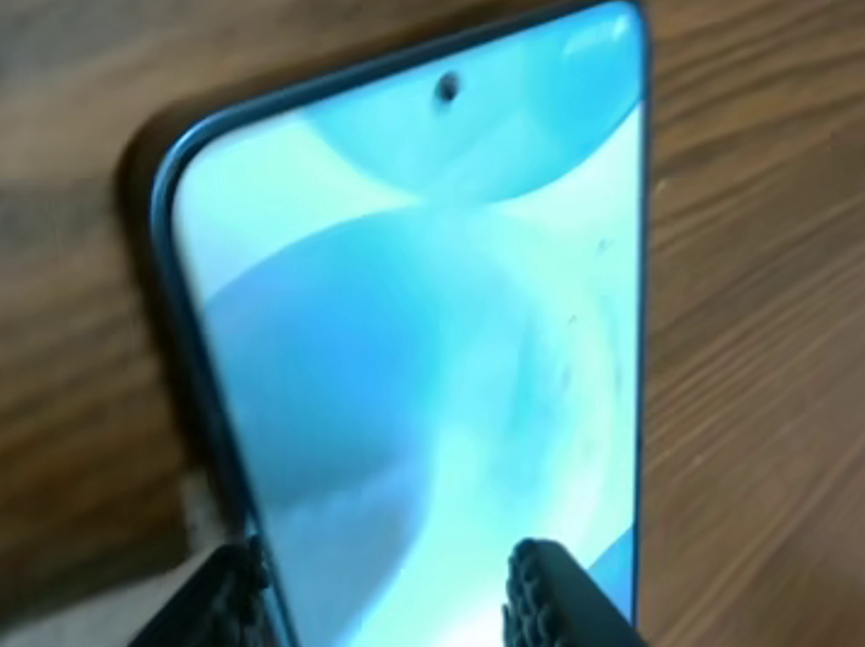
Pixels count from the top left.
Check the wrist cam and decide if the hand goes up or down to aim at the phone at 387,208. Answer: Up
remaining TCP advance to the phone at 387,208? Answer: Approx. 1.7 centimetres
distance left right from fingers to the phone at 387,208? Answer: Right 0.4 centimetres
